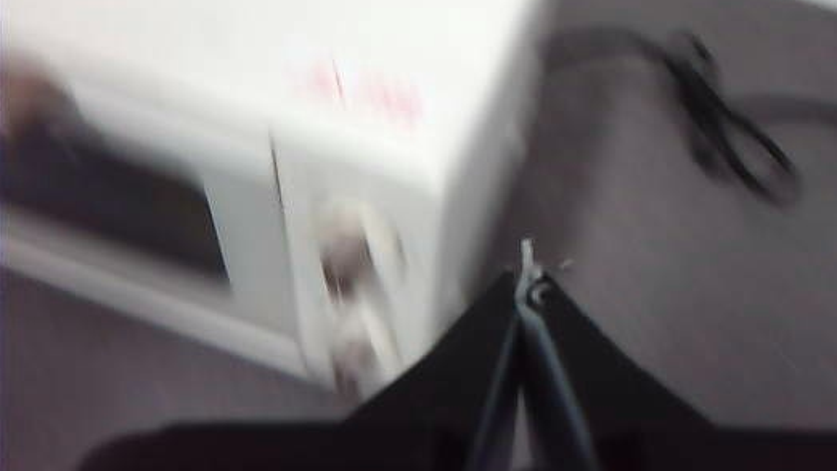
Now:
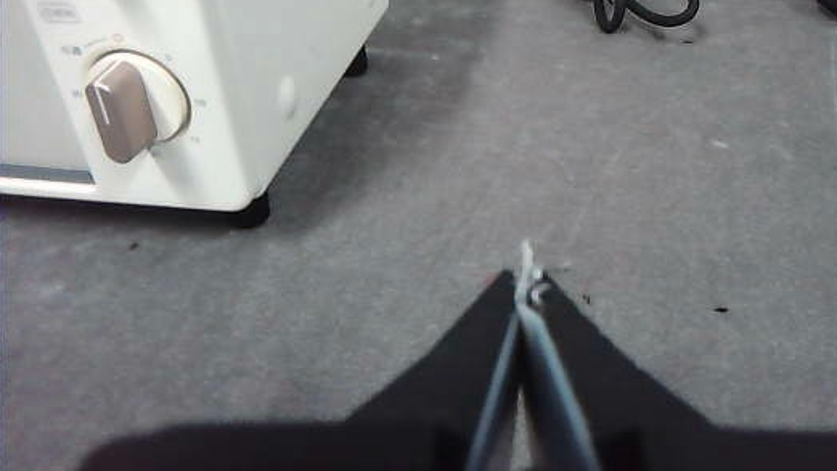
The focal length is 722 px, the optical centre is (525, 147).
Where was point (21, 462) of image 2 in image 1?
out of view
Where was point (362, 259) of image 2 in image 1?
hidden
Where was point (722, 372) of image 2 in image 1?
out of view
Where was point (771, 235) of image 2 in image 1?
hidden
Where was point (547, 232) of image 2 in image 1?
hidden
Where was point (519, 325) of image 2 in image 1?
on the gripper
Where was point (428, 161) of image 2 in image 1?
hidden
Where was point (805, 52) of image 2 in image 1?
out of view
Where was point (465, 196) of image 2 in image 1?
hidden
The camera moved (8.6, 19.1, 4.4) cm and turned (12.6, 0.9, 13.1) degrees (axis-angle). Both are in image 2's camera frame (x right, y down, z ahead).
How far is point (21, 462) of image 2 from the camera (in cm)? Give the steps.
Same point in image 1: out of view, so can't triangulate
Estimated depth ≈ 22.9 cm
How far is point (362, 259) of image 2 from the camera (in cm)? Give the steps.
Same point in image 1: hidden, so can't triangulate
Estimated depth ≈ 30.9 cm
